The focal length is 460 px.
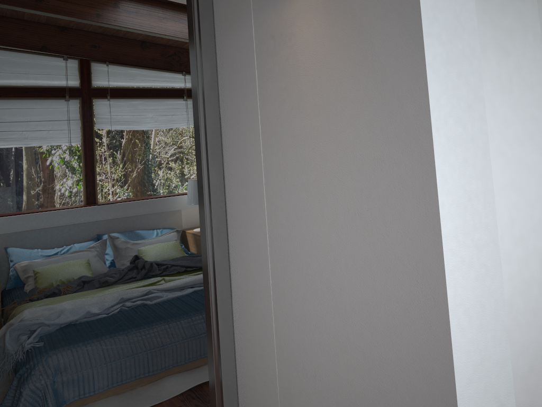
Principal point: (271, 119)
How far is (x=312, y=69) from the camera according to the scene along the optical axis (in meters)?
1.03

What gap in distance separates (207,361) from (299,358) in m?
2.22

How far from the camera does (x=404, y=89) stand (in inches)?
32.1

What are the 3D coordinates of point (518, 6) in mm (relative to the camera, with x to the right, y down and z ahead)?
(1060, -483, 1978)

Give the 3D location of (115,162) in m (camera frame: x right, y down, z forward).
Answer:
(-1.78, 0.50, 5.29)

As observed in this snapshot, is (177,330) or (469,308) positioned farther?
(177,330)

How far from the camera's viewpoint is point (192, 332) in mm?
3017

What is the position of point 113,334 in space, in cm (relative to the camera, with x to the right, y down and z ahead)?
(-99, 134, 289)

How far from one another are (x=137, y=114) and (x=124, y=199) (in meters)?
0.99

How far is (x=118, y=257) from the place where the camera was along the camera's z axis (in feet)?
14.9

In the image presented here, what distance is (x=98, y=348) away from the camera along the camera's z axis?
9.04 feet

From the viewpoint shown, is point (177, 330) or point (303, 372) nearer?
point (303, 372)

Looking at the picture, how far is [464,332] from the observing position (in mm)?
763

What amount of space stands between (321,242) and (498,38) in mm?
1322

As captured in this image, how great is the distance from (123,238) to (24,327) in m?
2.02

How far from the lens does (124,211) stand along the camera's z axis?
5.16 metres

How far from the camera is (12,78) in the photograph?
479cm

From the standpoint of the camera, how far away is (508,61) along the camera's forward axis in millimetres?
1897

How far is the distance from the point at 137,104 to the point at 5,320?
101 inches

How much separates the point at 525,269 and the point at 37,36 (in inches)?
196

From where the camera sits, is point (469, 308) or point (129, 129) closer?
point (469, 308)

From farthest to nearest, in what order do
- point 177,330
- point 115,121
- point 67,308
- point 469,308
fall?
point 115,121 → point 67,308 → point 177,330 → point 469,308

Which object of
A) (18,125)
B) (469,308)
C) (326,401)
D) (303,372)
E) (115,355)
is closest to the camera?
(469,308)
